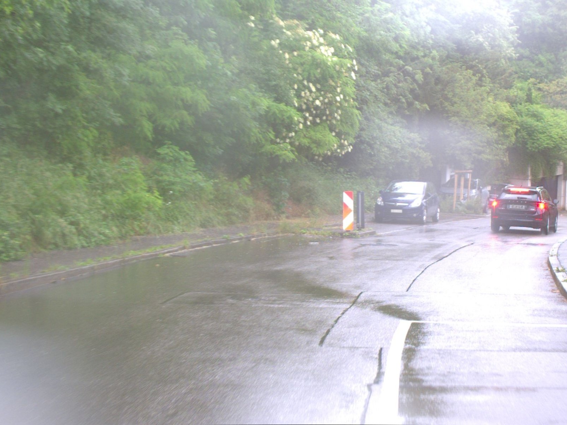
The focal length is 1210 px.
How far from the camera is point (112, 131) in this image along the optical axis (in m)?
28.6

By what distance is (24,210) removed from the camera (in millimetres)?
19817

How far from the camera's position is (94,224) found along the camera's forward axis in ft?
73.1

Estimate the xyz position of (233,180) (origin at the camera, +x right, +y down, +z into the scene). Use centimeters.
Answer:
(-130, -83, 3170)

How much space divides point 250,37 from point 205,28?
1.27 m

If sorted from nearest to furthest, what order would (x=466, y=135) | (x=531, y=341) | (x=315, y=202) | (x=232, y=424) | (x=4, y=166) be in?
(x=232, y=424) → (x=531, y=341) → (x=4, y=166) → (x=315, y=202) → (x=466, y=135)

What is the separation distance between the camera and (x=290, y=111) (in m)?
33.0

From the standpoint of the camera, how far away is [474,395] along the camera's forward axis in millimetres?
8593

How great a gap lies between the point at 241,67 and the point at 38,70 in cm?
866

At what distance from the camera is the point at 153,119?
1132 inches

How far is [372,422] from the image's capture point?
25.6 ft

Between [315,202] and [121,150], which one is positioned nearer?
[121,150]

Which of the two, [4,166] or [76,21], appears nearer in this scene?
[4,166]

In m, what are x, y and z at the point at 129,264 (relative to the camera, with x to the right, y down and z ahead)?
(-2.56, 0.85, 20.25)

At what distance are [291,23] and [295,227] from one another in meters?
7.99

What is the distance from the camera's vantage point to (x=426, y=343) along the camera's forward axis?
451 inches

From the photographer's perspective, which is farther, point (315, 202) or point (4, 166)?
point (315, 202)

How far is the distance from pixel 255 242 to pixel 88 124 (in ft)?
30.2

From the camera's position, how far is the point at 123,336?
11.7 m

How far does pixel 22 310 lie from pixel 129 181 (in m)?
7.14

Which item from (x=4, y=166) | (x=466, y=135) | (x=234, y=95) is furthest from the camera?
(x=466, y=135)

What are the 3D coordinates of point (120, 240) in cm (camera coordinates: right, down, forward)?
(-308, 53, 2297)

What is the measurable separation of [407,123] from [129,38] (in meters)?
25.4
